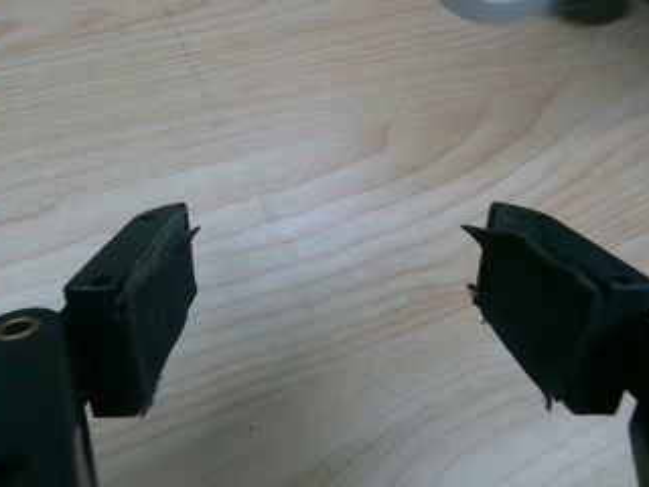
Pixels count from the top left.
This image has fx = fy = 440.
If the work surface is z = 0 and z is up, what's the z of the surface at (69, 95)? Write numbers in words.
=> Zero centimetres.
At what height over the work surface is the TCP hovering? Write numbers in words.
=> Four centimetres.
